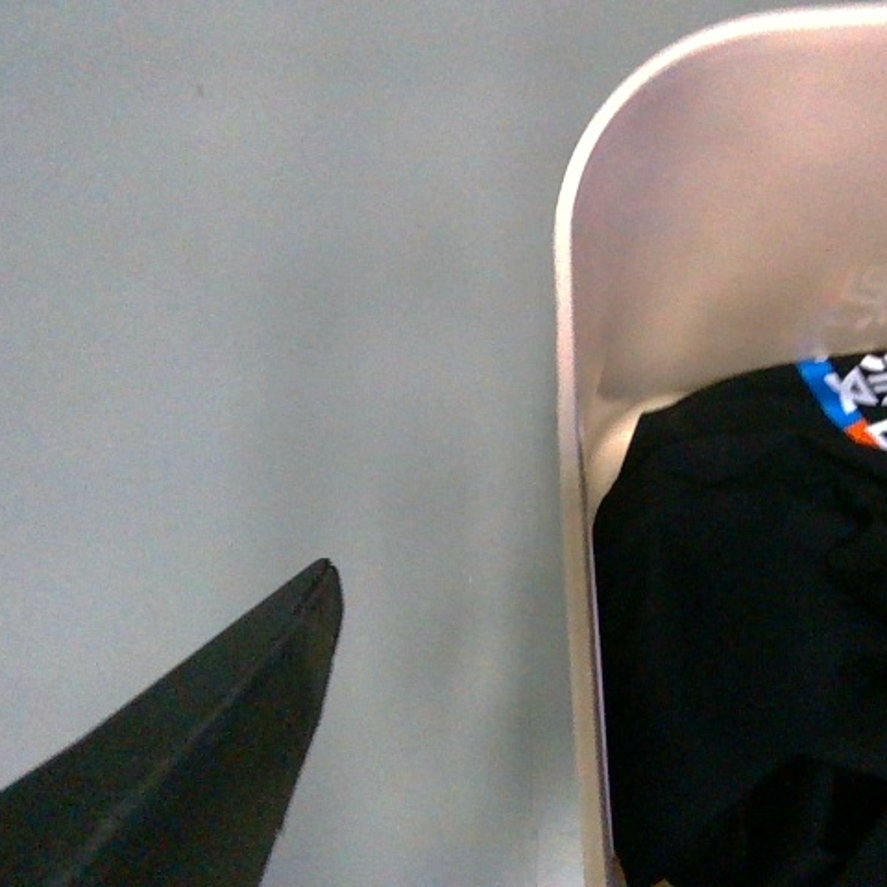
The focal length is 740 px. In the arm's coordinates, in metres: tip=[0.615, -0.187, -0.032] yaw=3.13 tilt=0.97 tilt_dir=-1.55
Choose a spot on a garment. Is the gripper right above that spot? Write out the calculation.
Garment: at (791, 612)
Where the gripper would land: (604, 658)
Offset right in the picture ~ 0.083 m
Offset up in the picture ~ 0.045 m
Picture right, in the arm's axes = (cos(yaw), sin(yaw)) = (cos(3.13), sin(3.13)) = (-1.000, 0.012)
Picture up, in the arm's axes = (-sin(yaw), cos(yaw)) = (-0.012, -1.000)
Move = offset right * picture right + offset up * picture up = 0.083 * (-1.000, 0.012) + 0.045 * (-0.012, -1.000) = (-0.084, -0.044) m
Target = tip + move = (0.615, -0.187) + (-0.084, -0.044) = (0.531, -0.231) m
Distance to move = sqrt((-0.084)**2 + (-0.044)**2) = 0.095 m
Lined up (within 0.02 m)? 0.095 >= 0.02, so no
